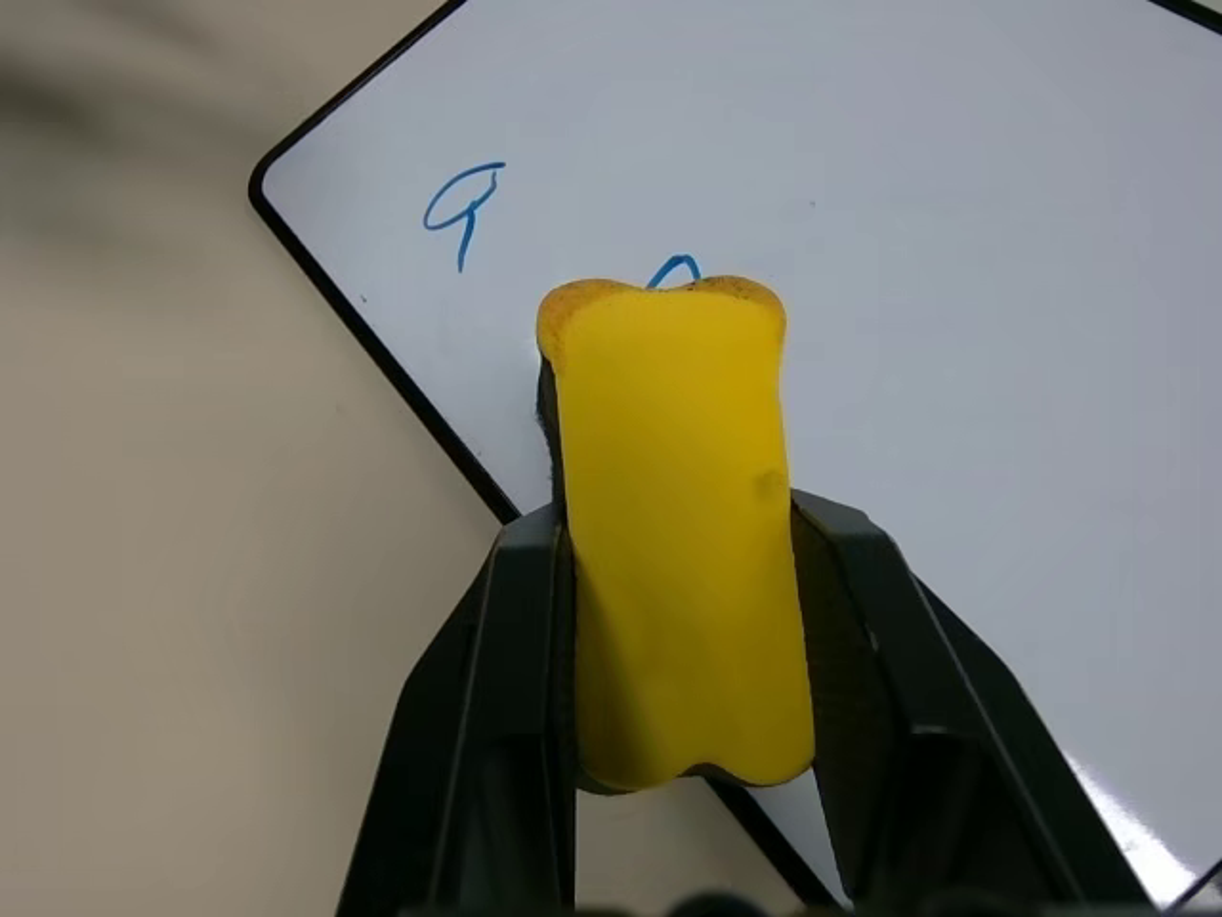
Q1. Does a 2 inches opening suffice to grasp the eraser across its width? Format: JSON
A1. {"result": true}

Q2. Please tell me the depth of the eraser as seen from the camera. I need it in inches. Roughly is fine. Format: JSON
A2. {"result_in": 3}

